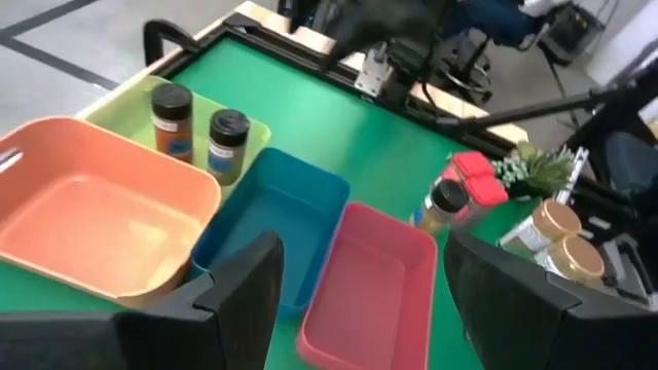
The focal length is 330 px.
The actual distance between point x=142, y=17 and point x=461, y=48 is close to 101.0 inches.
The distance from the camera to point x=505, y=156 is 28.0 inches.
The photo places point x=424, y=234 at a depth of 16.6 inches.
